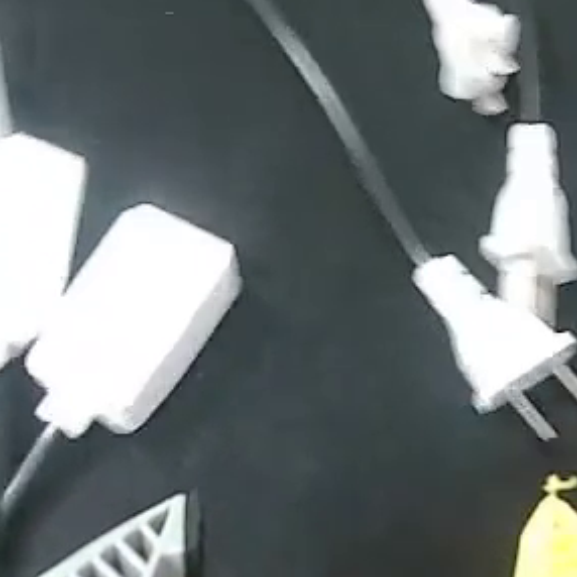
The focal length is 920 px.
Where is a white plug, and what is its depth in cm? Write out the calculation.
Pixel: (156, 287)
Opposite edges: (59, 426), (197, 227)
Size in pixels = √((197 - 59)² + (426 - 227)²) = 242 px
True size ≈ 5.8 cm
Distance = focal length · true size / size in pixels = 920 · 5.8 / 242 = 22.0 cm
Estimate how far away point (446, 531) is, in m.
0.209
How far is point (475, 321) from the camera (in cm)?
22.2
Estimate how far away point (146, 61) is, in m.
0.278
